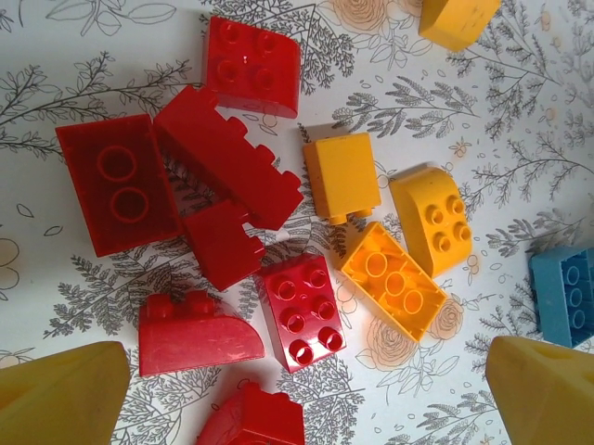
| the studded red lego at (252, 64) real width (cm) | 4.4 |
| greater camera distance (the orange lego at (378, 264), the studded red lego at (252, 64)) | orange lego |
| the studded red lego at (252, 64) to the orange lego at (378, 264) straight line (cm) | 11.2 |
